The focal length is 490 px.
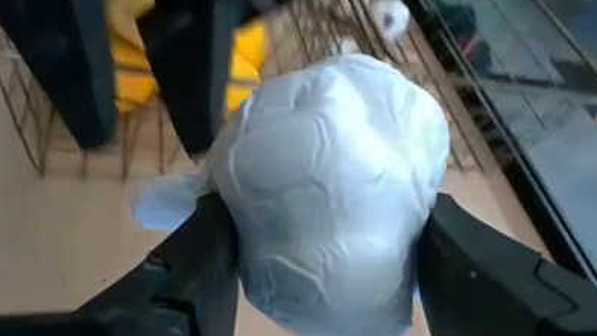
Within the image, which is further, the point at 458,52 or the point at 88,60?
the point at 458,52

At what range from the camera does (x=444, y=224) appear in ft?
0.299

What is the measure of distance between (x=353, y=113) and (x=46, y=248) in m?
0.251

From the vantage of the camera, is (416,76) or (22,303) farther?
(416,76)

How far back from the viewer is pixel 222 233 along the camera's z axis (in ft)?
0.287

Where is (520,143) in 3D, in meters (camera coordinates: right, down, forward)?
(0.220, -0.025, 0.501)

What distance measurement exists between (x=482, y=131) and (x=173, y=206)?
0.459m

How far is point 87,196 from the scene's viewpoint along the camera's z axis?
31.1cm

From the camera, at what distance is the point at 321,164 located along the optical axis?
0.088 metres

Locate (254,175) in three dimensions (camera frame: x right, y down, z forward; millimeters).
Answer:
(-8, 1, 92)

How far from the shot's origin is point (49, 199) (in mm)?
299

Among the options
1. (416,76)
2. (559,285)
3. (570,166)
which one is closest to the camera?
(559,285)

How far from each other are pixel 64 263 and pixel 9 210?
0.155 feet

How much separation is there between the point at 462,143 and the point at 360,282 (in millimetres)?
436

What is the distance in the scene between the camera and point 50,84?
0.138m

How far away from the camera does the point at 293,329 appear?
96 millimetres

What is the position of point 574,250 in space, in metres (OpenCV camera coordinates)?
(0.233, 0.069, 0.431)

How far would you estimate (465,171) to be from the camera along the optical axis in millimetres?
470

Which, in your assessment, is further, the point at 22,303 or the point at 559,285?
the point at 22,303

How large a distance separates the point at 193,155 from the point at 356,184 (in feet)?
0.307

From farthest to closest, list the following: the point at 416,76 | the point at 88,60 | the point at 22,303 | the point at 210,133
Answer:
the point at 416,76, the point at 22,303, the point at 210,133, the point at 88,60

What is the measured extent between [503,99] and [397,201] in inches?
19.93

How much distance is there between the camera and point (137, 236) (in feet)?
1.009
